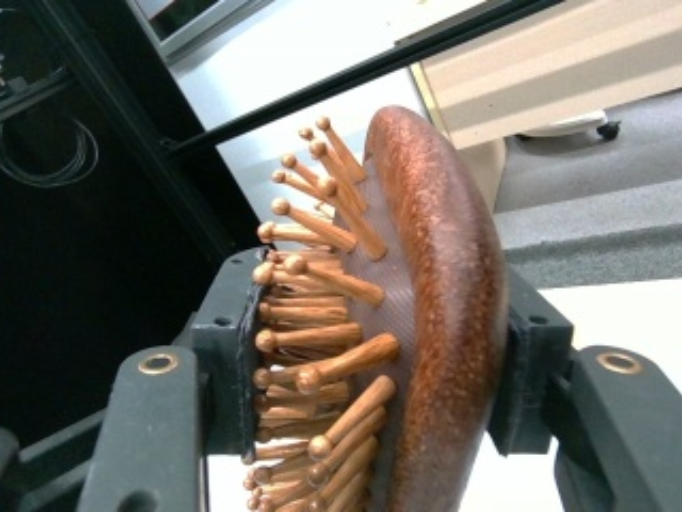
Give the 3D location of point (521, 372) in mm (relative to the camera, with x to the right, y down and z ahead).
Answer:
(31, 20, 82)

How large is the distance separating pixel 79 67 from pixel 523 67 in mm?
1151

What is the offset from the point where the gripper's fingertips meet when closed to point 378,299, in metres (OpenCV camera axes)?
(0.004, 0.000, -0.025)

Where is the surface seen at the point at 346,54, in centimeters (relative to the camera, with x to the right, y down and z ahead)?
(1.3, -53.9, 123.7)

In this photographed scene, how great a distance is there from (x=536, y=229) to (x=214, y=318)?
1.475 meters

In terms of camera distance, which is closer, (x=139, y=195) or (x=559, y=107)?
(x=559, y=107)

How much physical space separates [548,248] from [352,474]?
1.380 m

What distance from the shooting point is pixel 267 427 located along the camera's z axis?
87 mm

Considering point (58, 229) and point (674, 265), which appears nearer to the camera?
point (674, 265)

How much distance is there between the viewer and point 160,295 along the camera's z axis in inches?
56.77

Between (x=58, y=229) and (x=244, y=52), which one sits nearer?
(x=58, y=229)

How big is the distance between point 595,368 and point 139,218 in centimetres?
148.1

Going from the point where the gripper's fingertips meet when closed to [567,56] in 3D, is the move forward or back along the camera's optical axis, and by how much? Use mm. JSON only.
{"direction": "forward", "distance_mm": 1006}

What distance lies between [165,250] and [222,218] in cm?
21.0

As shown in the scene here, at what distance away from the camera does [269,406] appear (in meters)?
0.087

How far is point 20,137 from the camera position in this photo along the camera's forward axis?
1.181 m

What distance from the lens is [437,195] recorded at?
0.076m

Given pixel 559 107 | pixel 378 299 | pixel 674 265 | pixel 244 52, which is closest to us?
pixel 378 299

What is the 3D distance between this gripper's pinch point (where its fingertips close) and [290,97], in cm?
102.5

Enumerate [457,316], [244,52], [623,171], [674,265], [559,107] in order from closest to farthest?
[457,316] → [674,265] → [559,107] → [244,52] → [623,171]

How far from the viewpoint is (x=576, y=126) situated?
1630mm

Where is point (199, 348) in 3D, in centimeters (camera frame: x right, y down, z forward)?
(-2.5, 1.6, 7.9)

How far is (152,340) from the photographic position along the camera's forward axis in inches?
55.93

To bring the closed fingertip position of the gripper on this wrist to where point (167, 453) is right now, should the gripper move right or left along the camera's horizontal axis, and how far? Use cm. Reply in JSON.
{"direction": "left", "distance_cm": 2.4}

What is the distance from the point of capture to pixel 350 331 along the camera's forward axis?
3.59 inches

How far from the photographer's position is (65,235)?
1238mm

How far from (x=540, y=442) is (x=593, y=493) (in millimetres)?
16
